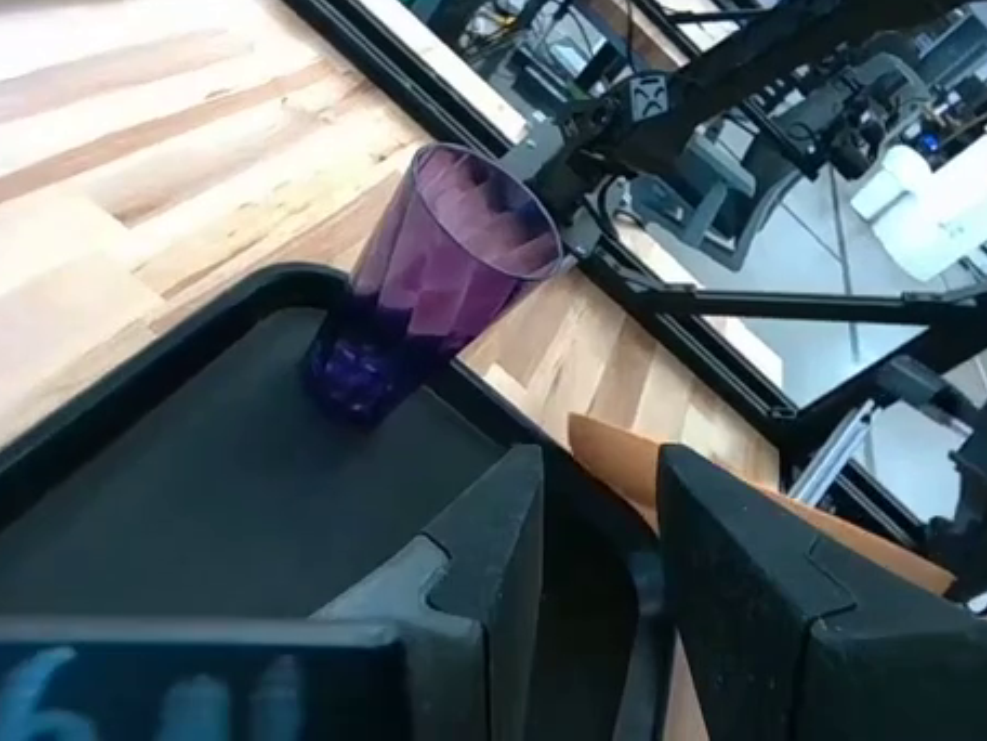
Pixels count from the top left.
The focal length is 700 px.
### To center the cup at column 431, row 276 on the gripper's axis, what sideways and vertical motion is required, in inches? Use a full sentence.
The alignment correction needed for the cup at column 431, row 276 in the gripper frame is 2.5 in left and 0.9 in down.

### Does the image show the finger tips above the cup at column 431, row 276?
No.

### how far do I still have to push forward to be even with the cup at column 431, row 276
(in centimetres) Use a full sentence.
The approach-axis offset between the TCP and the cup at column 431, row 276 is 23.1 cm.

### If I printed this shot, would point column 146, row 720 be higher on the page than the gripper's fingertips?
No.

